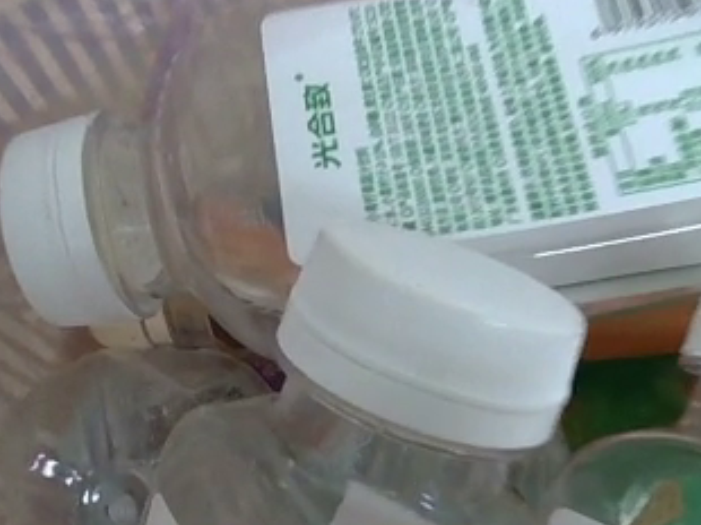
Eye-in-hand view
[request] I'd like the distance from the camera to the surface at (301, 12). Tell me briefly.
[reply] Roughly 17.1 cm.
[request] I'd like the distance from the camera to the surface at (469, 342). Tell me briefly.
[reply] Roughly 11.5 cm.
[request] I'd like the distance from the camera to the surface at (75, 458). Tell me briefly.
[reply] Roughly 17.5 cm.
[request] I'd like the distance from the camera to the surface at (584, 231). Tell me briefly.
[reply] Roughly 15.0 cm.
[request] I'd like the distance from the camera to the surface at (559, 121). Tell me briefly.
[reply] Roughly 15.3 cm.
